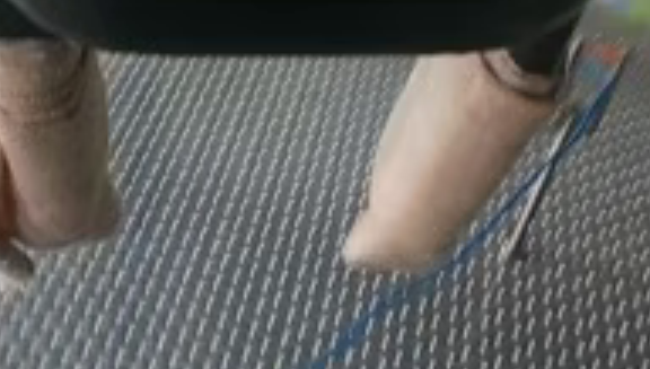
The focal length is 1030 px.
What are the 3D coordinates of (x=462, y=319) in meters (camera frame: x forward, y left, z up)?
(0.679, -0.086, -0.086)

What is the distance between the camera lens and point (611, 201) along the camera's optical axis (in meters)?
0.810

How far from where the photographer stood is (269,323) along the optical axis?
25.24 inches

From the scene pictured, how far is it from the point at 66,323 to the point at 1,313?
3.9 centimetres

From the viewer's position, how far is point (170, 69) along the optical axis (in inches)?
32.57

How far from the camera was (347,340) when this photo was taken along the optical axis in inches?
25.28

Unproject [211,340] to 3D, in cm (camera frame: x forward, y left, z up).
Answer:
(61.9, 6.8, -9.4)

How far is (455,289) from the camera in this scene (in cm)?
70.0

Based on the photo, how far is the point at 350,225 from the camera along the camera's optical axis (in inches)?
28.68

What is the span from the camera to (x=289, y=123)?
80.4 cm

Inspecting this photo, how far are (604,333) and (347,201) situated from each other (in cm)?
18.8

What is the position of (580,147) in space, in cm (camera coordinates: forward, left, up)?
(85.7, -20.2, 3.0)

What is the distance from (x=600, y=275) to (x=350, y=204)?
176 mm

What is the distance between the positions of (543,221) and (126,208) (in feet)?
0.991

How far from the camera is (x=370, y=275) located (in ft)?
2.269

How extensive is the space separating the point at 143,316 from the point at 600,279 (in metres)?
0.319

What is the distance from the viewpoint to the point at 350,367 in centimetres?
62.9
